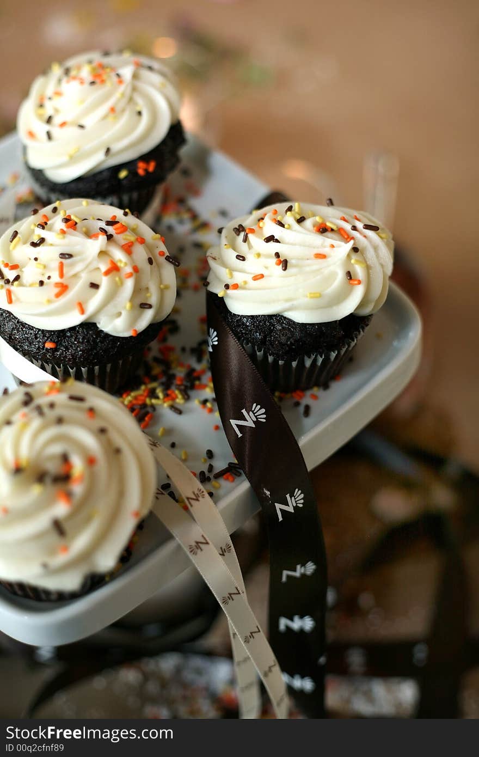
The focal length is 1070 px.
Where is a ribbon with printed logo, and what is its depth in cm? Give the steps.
Pixel: (279, 513)
Edge pixels: (215, 295), (321, 716)
Span in the image = √((321 - 215)² + (716 - 295)²) = 434 px
Physical span ≈ 16.8 cm
Distance = focal length × physical span / span in the image = 1070 × 16.8 / 434 = 41.4 cm
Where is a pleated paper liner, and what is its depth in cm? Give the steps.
Pixel: (94, 372)
Edge pixels: (20, 353), (135, 371)
Span in the image = √((135 - 20)² + (371 - 353)²) = 116 px
Physical span ≈ 4.6 cm
Distance = focal length × physical span / span in the image = 1070 × 4.6 / 116 = 42.4 cm
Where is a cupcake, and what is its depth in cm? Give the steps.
Pixel: (300, 287)
Edge pixels: (262, 374), (336, 208)
Span in the image = √((336 - 262)² + (374 - 208)²) = 182 px
Physical span ≈ 7.1 cm
Distance = focal length × physical span / span in the image = 1070 × 7.1 / 182 = 41.7 cm
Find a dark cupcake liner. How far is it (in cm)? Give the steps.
Pixel: (110, 198)
Edge pixels: (34, 192), (158, 204)
Span in the image = √((158 - 34)² + (204 - 192)²) = 125 px
Physical span ≈ 5.6 cm
Distance = focal length × physical span / span in the image = 1070 × 5.6 / 125 = 47.9 cm
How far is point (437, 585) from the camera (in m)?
0.565
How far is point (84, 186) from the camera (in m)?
0.461
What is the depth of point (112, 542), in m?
0.355
